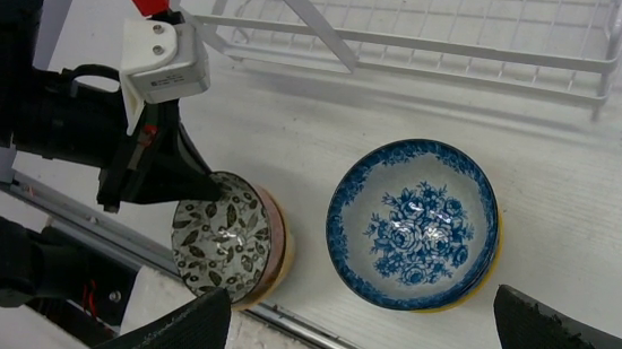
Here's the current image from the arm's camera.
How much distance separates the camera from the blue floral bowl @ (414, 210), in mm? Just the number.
335

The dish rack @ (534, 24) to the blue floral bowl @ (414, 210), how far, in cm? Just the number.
20.2

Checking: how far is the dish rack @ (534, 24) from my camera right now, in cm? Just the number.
38.2

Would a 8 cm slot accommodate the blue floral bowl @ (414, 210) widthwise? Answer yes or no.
No

